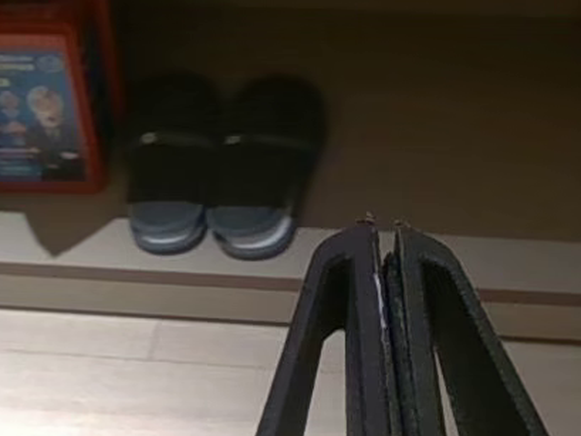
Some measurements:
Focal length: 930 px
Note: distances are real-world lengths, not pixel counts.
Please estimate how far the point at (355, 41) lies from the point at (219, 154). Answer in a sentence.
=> A straight line from the point at (355, 41) to the point at (219, 154) would be 303 mm long.
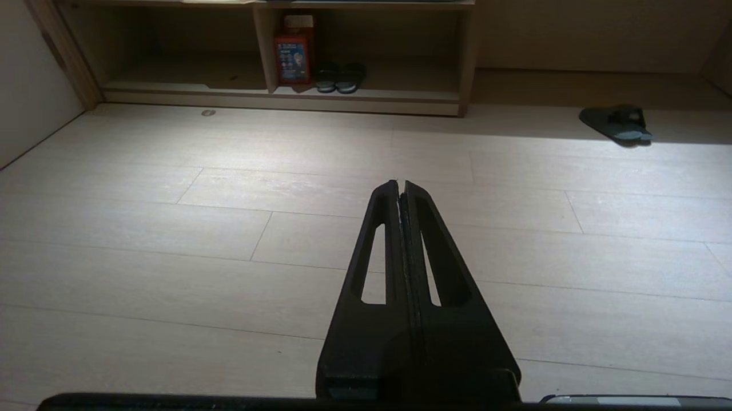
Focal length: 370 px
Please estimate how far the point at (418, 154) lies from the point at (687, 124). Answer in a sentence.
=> A straight line from the point at (418, 154) to the point at (687, 124) would be 1111 mm long.
